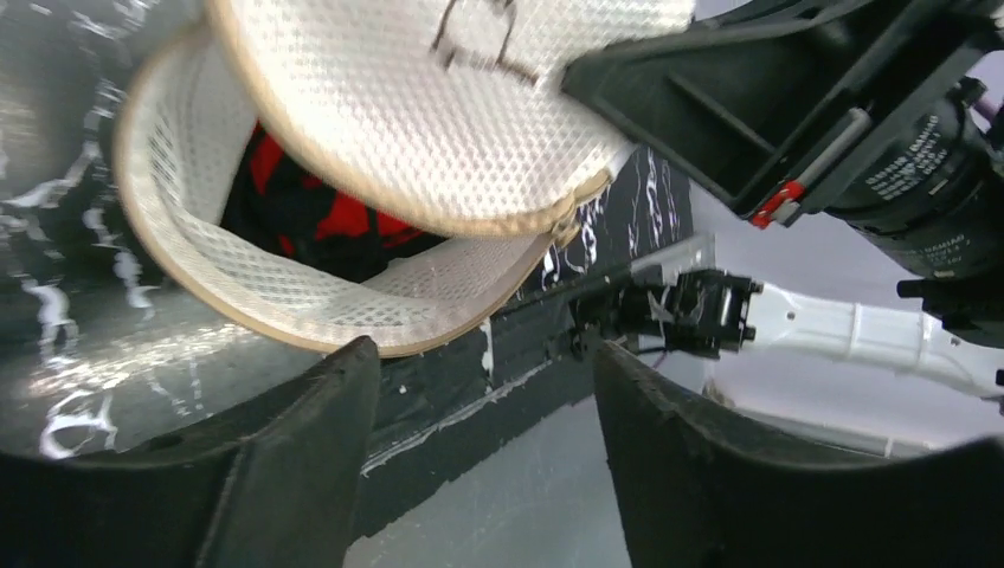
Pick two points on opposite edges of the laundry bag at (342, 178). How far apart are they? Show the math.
Actual size: about 17.8 cm
Edges: (116, 178), (612, 178)
Size in the image = 612 - 116 = 496 px
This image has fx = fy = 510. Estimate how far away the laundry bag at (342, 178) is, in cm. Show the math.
Distance from the camera = focal length * actual size / size in the image = 510 * 17.8 / 496 = 18.3 cm
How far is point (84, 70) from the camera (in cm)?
23.5
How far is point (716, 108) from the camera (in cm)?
18.1
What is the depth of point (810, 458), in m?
0.065
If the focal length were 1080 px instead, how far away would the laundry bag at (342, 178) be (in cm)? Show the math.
Distance from the camera = focal length * actual size / size in the image = 1080 * 17.8 / 496 = 38.8 cm
